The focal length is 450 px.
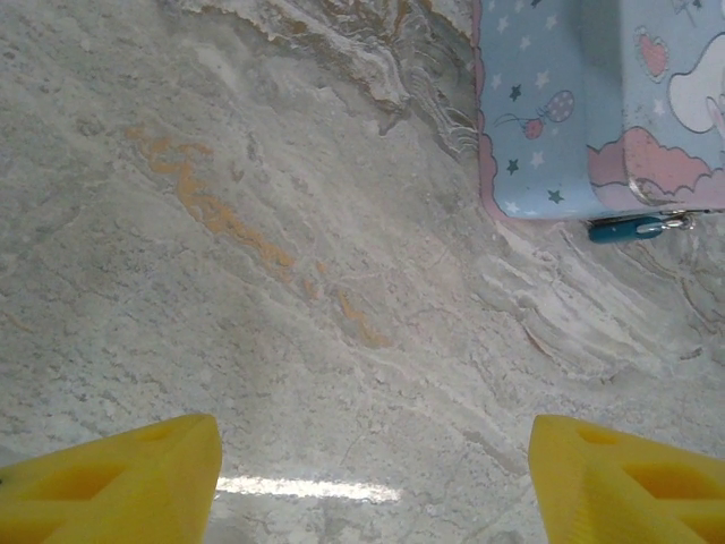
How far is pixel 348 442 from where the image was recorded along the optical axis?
0.18 m

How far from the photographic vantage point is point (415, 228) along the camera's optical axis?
194mm

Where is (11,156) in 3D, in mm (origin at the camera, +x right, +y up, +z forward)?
(-108, 35, 133)

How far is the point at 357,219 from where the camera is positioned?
18.2 centimetres

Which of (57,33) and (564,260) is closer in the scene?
(57,33)

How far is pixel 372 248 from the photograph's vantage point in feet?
0.61

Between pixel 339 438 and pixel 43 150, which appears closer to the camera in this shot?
pixel 43 150

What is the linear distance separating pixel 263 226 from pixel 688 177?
0.501ft

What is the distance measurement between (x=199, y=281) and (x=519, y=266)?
0.487 ft

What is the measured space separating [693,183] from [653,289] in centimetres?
13.0

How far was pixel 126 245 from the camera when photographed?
5.76 inches

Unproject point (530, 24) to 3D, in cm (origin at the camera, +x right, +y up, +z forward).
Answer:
(6.5, 9.9, 17.6)

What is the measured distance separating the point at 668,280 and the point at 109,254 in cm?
29.9

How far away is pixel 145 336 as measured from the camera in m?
0.15

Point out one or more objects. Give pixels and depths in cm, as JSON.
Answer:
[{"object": "padlock", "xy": [623, 228], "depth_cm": 23.0}, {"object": "small pale blue tin", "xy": [544, 113], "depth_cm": 17.0}, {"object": "marbled table", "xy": [227, 226], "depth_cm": 16.0}]

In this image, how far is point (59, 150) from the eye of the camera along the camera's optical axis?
0.14 meters

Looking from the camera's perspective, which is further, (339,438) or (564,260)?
(564,260)

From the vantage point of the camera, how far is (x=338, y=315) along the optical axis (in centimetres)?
17.8
